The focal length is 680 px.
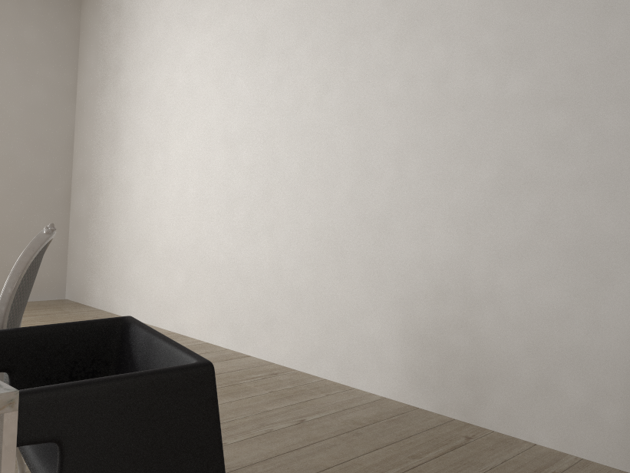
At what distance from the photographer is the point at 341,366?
3584mm

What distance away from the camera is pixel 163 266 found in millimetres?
4605

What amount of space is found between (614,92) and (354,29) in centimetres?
139

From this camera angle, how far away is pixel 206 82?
4319 mm

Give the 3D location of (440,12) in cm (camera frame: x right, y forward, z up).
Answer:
(59, 321, 105)

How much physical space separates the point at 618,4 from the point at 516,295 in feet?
4.05

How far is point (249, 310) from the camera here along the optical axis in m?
4.05

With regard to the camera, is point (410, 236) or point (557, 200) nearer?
point (557, 200)

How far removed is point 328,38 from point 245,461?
225 centimetres

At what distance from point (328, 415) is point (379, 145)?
4.42ft

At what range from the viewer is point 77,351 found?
1860mm

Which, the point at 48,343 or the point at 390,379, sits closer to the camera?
the point at 48,343

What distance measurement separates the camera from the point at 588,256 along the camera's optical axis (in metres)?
2.75

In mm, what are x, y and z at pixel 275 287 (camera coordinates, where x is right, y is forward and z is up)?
(-225, 3905, -293)

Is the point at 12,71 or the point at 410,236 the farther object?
the point at 12,71

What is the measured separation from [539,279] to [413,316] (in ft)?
2.16

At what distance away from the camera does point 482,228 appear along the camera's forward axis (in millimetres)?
3059

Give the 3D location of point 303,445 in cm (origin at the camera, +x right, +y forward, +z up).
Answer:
(-5, 265, -82)

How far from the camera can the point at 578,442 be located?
9.08ft

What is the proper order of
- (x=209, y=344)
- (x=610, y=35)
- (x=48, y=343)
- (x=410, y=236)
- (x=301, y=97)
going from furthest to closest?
1. (x=209, y=344)
2. (x=301, y=97)
3. (x=410, y=236)
4. (x=610, y=35)
5. (x=48, y=343)

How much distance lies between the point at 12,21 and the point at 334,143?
2844mm

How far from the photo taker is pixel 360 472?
243cm

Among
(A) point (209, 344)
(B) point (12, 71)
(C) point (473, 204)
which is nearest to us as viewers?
(C) point (473, 204)
